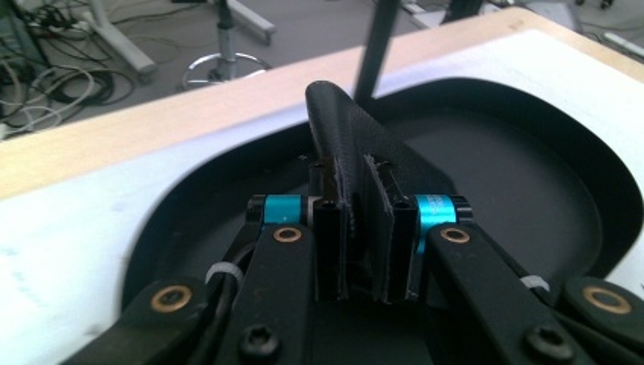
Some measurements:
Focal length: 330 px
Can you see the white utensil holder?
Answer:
no
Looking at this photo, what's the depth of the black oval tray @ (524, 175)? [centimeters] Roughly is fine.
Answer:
23 centimeters
